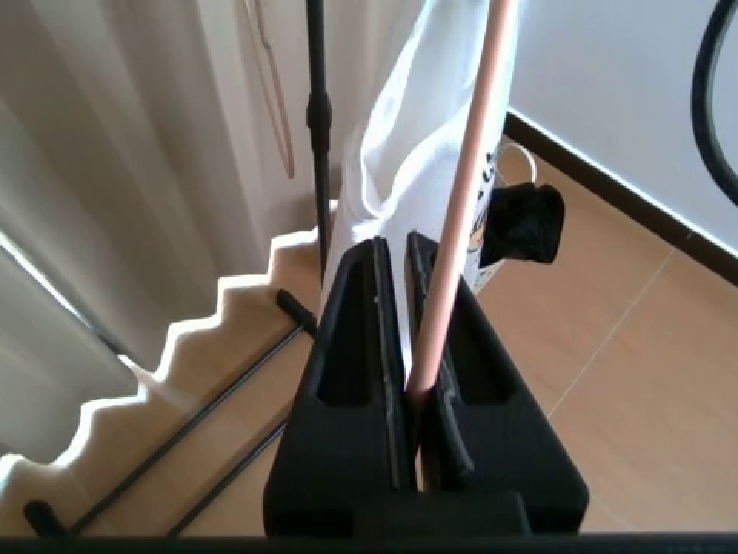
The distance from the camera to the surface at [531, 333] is 4.6ft.
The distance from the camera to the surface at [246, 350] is 4.4ft.
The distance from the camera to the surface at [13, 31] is 1.9ft.
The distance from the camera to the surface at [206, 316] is 4.5ft.
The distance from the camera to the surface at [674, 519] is 3.9ft.
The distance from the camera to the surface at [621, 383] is 4.4ft.
